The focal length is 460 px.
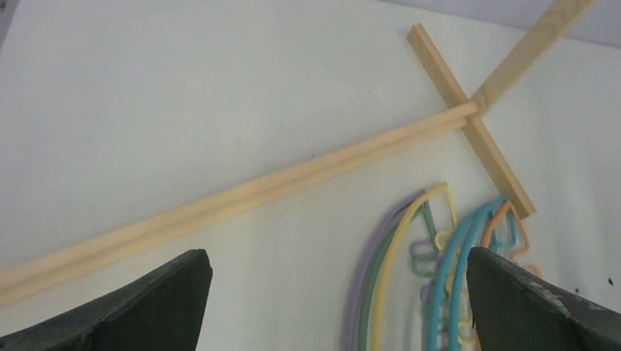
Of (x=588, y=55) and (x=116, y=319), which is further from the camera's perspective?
(x=588, y=55)

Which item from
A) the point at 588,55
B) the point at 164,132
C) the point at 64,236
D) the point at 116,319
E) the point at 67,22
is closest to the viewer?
the point at 116,319

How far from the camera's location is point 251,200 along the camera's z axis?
44.3 cm

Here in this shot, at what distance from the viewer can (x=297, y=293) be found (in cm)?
43.0

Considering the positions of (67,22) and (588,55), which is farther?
(588,55)

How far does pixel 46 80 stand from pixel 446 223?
43.9 cm

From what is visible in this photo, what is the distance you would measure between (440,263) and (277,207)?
17.4 cm

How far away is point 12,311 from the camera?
388mm

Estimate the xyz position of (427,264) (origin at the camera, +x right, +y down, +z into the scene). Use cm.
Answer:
(12.2, 9.3, 46.1)

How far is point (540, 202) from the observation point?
1.694 feet

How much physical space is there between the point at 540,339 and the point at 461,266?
1.224 feet

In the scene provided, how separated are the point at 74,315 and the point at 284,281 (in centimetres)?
34.9

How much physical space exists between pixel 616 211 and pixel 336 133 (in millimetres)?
358

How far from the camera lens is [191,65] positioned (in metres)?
0.52

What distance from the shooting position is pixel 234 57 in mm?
530

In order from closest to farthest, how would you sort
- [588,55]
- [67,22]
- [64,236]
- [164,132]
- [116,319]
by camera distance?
[116,319] → [64,236] → [164,132] → [67,22] → [588,55]

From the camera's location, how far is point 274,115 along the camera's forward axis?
508mm

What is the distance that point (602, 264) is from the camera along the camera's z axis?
49.6 cm

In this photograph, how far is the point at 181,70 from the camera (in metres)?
0.51

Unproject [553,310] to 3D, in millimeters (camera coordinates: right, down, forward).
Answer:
(48, 27, 86)

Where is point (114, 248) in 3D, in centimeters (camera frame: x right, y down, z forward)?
(-16.5, 6.2, 39.4)

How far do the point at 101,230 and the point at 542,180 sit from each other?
0.48m

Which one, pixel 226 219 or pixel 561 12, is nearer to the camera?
pixel 561 12
